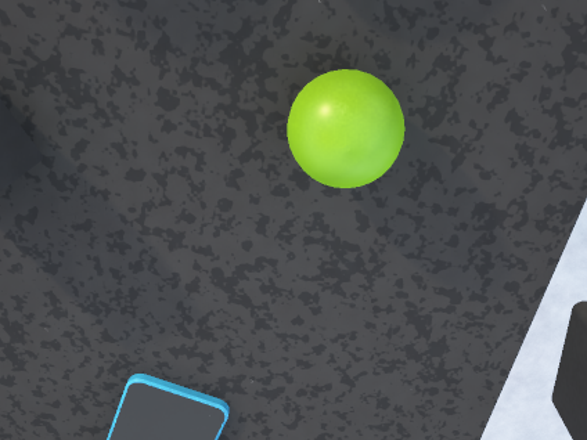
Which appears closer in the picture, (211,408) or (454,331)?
(454,331)

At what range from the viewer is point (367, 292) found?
350mm

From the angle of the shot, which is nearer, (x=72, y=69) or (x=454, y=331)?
(x=72, y=69)

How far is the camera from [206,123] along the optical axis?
30.9 centimetres

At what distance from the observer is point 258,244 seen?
0.34m

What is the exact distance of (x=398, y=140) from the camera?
26.1 cm

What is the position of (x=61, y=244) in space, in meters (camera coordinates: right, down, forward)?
(-0.141, 0.015, 0.348)

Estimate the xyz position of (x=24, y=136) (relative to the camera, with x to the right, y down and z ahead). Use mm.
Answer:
(-147, -46, 315)

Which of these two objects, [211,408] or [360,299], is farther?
[211,408]

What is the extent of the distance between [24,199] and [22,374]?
0.445 ft

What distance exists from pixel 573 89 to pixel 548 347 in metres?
1.23

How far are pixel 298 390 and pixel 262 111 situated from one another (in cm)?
19.5

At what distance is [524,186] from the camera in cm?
31.3

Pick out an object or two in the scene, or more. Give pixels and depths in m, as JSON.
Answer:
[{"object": "ball", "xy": [345, 129], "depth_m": 0.248}, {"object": "phone", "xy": [158, 439], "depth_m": 0.404}]

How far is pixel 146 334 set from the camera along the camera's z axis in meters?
0.37

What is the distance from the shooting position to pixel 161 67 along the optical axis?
29.7 centimetres

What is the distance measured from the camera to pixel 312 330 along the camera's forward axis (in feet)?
1.20

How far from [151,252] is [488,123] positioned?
208 mm
